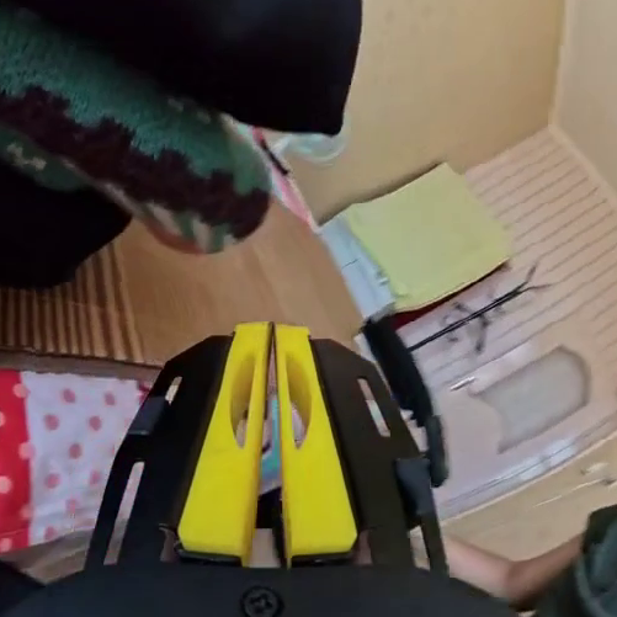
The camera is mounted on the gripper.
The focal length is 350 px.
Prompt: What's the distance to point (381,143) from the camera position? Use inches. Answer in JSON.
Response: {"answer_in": 112.3}

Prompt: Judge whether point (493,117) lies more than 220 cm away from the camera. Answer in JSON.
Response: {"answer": true}

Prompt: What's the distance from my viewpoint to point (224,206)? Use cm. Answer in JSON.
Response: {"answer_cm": 19.6}

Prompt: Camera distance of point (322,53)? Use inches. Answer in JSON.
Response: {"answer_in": 5.3}

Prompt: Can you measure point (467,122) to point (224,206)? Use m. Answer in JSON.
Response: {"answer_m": 3.650}

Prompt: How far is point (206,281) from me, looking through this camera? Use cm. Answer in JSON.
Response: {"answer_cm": 52.6}

